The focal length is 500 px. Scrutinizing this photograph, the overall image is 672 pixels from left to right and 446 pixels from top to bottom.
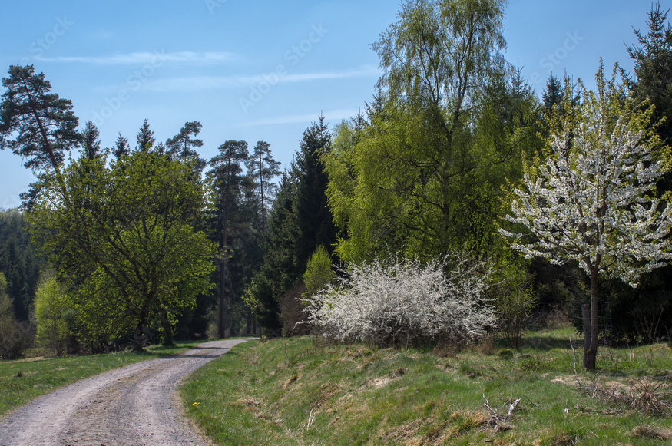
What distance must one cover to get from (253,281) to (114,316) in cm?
1207

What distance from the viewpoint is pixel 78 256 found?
25.9m

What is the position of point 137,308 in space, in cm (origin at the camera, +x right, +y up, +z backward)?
(-1105, -477, -2739)

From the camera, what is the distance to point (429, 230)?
20.2 meters

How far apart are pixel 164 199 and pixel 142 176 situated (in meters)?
1.80

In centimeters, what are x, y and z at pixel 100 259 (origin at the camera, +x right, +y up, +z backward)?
(-1253, -196, -2624)

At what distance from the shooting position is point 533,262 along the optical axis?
26.1 meters

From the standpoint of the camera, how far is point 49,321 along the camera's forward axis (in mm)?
43161

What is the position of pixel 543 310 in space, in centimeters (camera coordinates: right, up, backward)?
(1104, -466, -2662)

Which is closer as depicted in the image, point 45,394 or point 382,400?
point 382,400

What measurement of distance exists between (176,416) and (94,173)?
64.9 feet

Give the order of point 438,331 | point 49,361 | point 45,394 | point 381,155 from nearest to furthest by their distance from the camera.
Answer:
1. point 45,394
2. point 438,331
3. point 381,155
4. point 49,361

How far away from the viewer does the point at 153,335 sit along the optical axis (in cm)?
2814

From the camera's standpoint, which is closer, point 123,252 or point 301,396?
point 301,396

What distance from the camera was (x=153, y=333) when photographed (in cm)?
2845

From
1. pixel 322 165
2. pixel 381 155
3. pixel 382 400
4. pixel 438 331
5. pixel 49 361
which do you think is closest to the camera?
pixel 382 400

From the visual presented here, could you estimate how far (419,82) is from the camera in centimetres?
1989

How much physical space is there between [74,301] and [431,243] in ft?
64.3

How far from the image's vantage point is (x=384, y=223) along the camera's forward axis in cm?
2010

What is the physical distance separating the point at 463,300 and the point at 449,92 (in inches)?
348

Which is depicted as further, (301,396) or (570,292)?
(570,292)

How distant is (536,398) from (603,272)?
343 cm

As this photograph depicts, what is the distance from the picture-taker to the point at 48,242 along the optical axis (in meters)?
25.1
